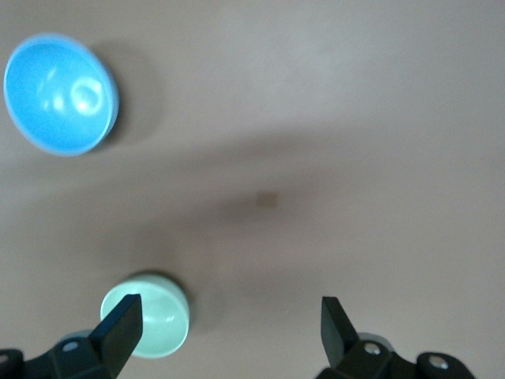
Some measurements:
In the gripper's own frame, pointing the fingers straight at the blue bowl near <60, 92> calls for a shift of 242 millimetres left and 160 millimetres up.
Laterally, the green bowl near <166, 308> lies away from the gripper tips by 125 millimetres left.
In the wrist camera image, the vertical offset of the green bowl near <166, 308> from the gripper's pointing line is 160 millimetres down.
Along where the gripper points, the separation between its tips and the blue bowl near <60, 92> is 256 millimetres.
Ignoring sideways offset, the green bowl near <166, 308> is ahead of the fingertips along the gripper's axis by 298 millimetres.
